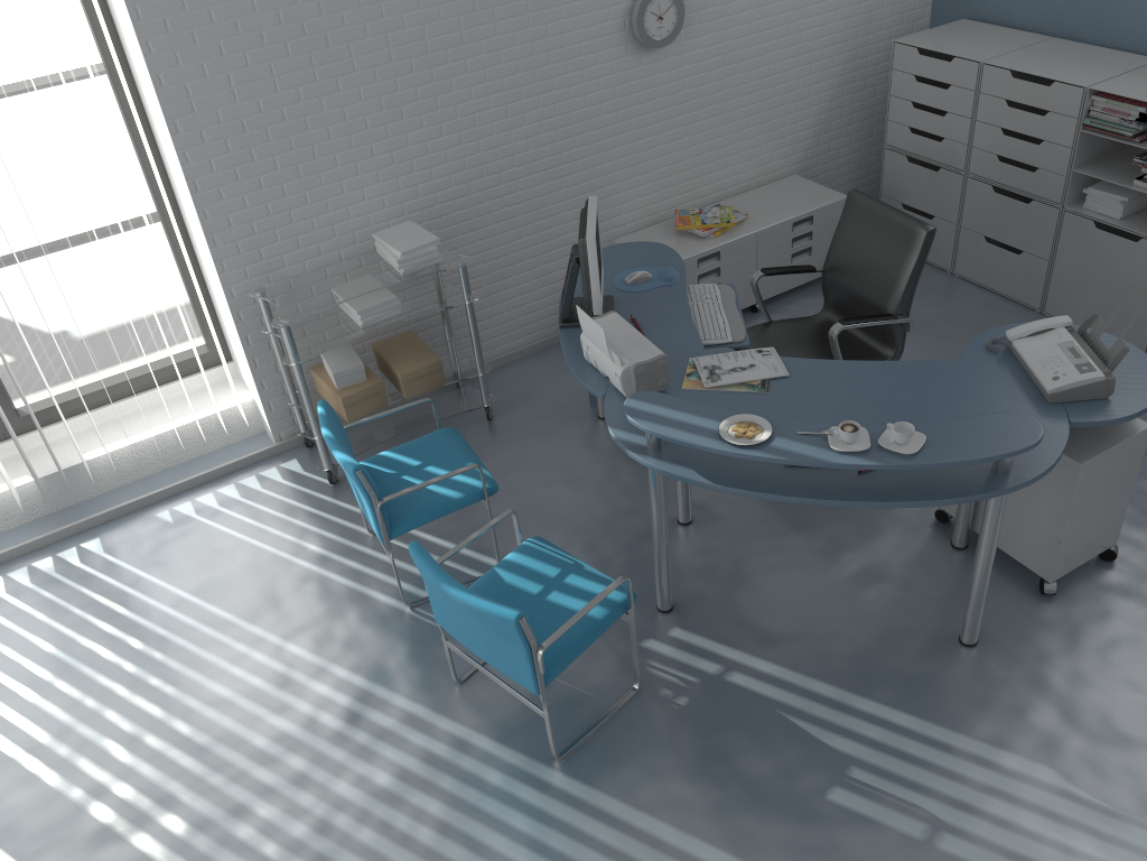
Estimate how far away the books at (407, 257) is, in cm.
431.6
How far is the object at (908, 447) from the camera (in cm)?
289.1
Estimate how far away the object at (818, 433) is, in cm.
296.0
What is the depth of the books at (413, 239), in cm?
431.0
